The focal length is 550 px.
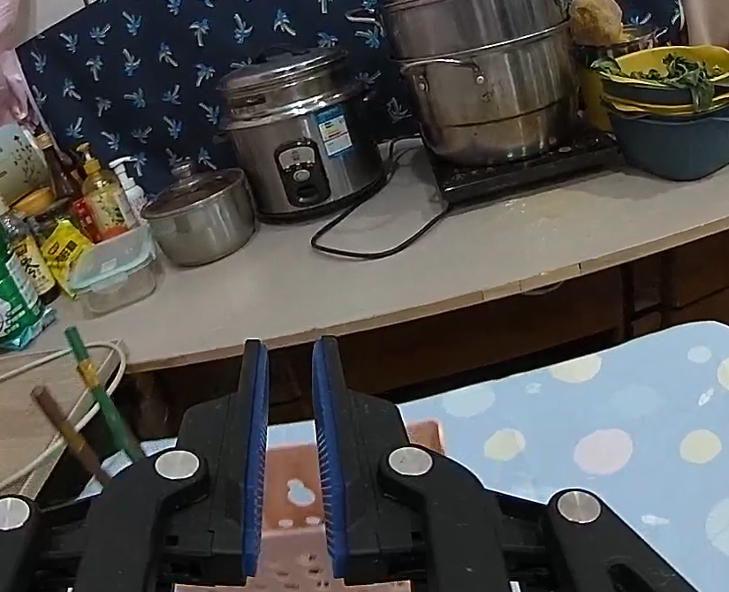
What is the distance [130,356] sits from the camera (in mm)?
668

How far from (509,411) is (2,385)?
0.627 metres

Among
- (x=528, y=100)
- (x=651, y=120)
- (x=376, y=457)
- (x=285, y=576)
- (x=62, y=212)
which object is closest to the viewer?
(x=376, y=457)

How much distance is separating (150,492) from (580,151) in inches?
31.19

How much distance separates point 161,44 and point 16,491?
0.935 metres

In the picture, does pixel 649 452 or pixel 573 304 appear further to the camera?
pixel 573 304

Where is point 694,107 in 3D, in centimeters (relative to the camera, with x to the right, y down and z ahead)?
(42.1, -21.3, 56.3)

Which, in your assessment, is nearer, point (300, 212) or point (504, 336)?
point (504, 336)

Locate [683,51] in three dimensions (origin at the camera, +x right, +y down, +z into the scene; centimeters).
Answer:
(52.1, -35.7, 69.7)

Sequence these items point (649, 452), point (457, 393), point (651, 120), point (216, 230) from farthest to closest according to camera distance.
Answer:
1. point (216, 230)
2. point (651, 120)
3. point (457, 393)
4. point (649, 452)

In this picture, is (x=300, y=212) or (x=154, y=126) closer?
(x=300, y=212)

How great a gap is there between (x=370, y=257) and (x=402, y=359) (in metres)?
0.146

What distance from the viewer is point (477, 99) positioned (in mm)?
708

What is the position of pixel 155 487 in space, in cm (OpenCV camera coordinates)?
(-2.9, 2.9, 7.2)

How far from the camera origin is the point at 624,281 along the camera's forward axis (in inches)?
28.85

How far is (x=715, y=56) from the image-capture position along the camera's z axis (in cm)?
64.3

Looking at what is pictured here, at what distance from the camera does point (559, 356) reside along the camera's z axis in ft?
2.594

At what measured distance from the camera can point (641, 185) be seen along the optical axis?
2.250 feet

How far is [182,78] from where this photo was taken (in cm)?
105.4

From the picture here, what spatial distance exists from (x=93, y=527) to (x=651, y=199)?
733 mm

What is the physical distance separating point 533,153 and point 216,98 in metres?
0.687

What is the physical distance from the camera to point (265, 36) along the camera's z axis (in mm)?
998

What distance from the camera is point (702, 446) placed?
35.9 cm
